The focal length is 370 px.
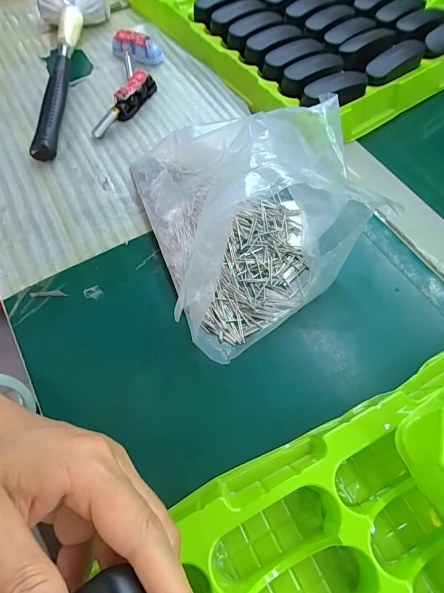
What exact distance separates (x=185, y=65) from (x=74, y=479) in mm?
400

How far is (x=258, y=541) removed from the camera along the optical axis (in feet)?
0.68

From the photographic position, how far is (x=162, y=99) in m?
0.38

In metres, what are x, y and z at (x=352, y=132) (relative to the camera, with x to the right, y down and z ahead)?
(0.120, -0.150, 0.339)

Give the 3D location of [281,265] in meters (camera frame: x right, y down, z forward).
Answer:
(0.046, -0.024, 0.284)

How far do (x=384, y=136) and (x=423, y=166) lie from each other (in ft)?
0.15

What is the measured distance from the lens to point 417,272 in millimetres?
281

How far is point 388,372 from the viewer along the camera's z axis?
0.825 feet

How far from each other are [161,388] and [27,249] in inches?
6.40

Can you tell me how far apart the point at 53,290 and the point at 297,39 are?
1.049ft

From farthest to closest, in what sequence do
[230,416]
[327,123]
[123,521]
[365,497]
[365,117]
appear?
1. [365,117]
2. [327,123]
3. [230,416]
4. [365,497]
5. [123,521]

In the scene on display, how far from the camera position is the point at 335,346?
259 mm

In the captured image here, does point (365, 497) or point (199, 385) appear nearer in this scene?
point (365, 497)

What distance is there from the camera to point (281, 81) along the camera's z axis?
1.103 feet

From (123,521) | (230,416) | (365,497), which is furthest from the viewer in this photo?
(230,416)

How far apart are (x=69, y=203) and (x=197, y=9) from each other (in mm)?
245

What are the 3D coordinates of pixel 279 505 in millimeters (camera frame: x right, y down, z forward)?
(33, 121, 214)

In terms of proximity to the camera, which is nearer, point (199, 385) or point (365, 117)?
point (199, 385)

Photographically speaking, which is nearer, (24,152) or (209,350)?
(209,350)

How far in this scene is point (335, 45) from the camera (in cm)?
36.0

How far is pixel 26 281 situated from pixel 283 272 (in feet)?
0.65

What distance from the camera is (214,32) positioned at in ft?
1.24

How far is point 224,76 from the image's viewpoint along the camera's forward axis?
37.4cm
